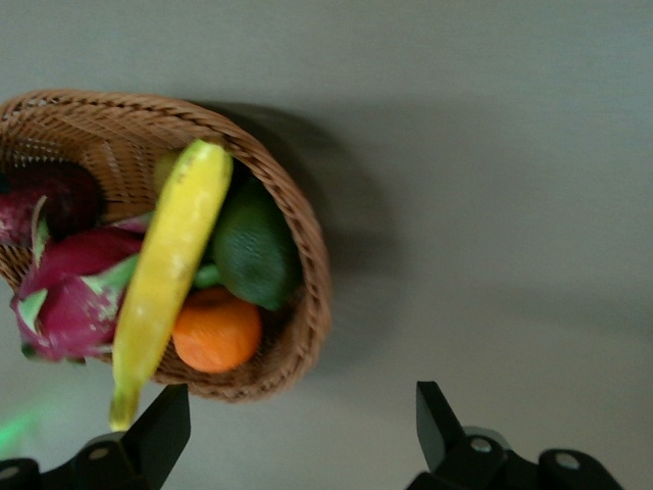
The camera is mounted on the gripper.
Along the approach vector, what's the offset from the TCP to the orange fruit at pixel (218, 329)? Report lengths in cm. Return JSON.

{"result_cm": 13.3}

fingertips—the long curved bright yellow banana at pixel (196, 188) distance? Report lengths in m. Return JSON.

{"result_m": 0.135}

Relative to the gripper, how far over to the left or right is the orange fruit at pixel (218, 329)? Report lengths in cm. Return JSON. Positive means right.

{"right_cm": -7.1}

